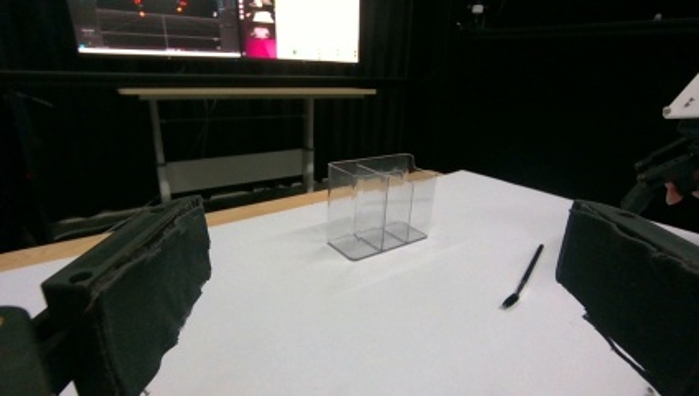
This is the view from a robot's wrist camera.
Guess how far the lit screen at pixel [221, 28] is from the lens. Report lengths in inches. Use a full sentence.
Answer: The range from the camera to the lit screen at pixel [221, 28] is 59.9 in.
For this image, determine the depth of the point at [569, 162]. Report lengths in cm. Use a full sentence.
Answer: From the lens, the point at [569, 162] is about 109.0 cm away.
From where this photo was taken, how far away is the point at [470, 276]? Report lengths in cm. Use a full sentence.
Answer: In this image, the depth of the point at [470, 276] is roughly 38.7 cm.
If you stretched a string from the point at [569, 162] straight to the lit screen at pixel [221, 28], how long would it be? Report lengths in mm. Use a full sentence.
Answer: The segment joining the point at [569, 162] and the lit screen at pixel [221, 28] has a length of 1434 mm.
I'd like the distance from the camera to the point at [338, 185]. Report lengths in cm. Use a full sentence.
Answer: Seen from the camera, the point at [338, 185] lies at a depth of 40.5 cm.
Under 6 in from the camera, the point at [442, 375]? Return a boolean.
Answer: False
